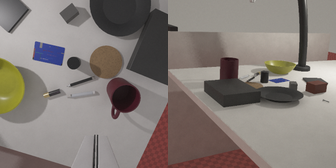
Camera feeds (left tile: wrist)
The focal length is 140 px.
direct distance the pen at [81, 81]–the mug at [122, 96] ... 14cm
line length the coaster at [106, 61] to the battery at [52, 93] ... 19cm
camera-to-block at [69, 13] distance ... 36cm
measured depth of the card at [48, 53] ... 41cm
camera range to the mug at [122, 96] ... 42cm
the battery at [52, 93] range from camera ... 42cm
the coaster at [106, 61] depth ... 40cm
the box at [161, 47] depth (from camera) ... 35cm
